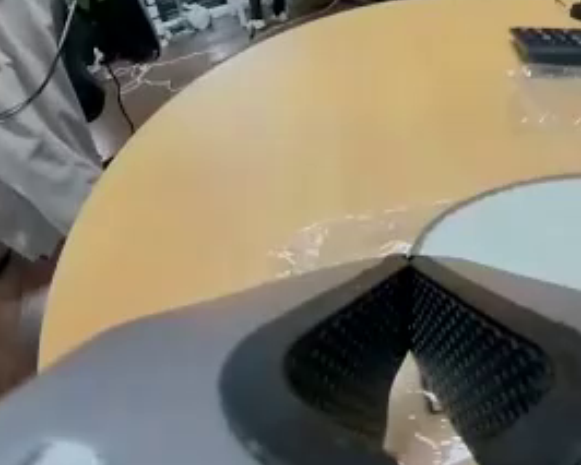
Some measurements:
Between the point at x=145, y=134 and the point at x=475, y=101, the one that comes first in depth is the point at x=475, y=101.
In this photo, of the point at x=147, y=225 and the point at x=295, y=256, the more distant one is the point at x=147, y=225.
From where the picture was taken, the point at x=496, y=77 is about 0.290 metres away.
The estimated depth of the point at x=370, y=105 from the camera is 0.326 metres.
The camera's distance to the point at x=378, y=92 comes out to 0.340 metres.
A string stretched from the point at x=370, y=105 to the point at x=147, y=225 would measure 0.244 metres.
